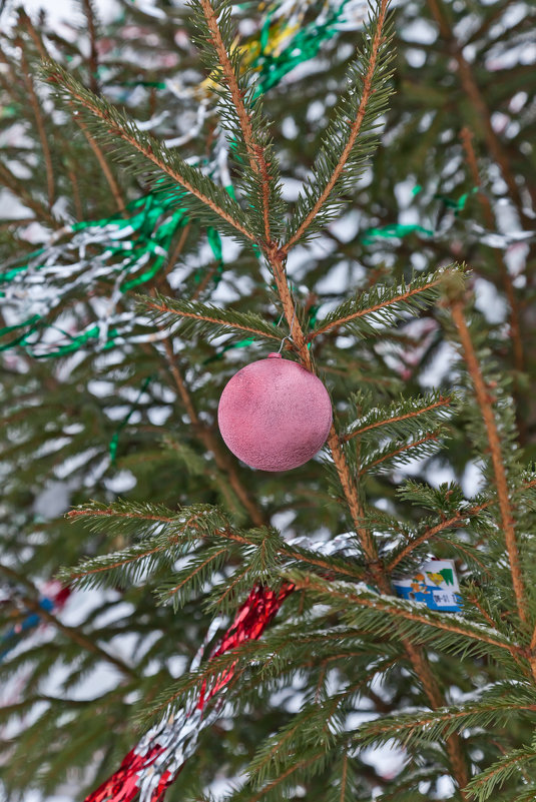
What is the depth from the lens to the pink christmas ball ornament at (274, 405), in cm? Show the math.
Edge pixels: (274, 353), (274, 471)
True span parallel to the image plane ≈ 6.1 cm
Span in pixels = 471 − 353 = 118 px
Focal length ≈ 2160 px
Distance = focal length × true span / span in pixels = 2160 × 6.1 / 118 = 111.7 cm
